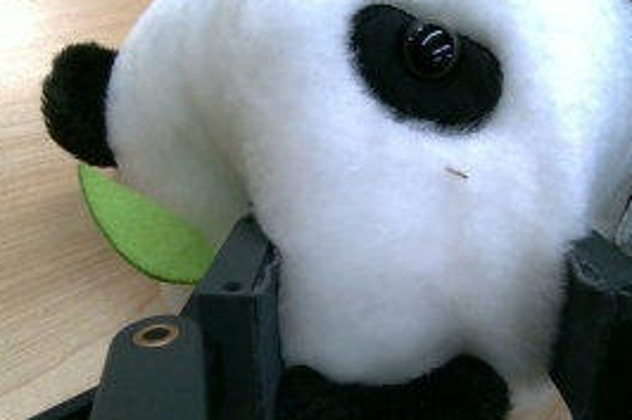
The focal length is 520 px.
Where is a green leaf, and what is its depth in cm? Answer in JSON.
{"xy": [141, 228], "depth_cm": 11.7}
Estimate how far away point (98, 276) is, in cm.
14.4
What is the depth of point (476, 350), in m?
0.09
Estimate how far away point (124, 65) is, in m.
0.12
